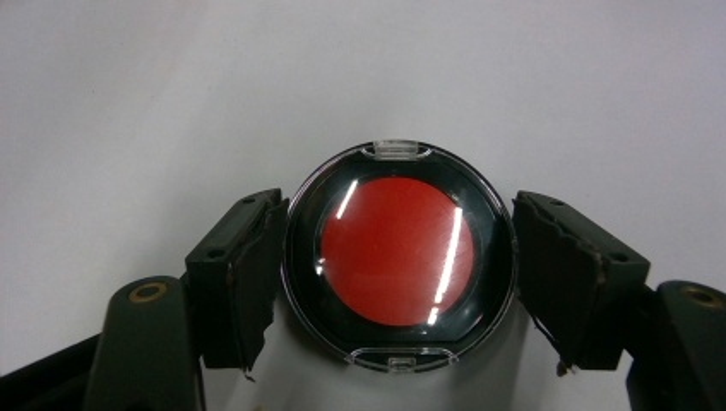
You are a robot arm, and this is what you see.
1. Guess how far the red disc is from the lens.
3.4 inches.
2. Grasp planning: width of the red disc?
1.4 inches.
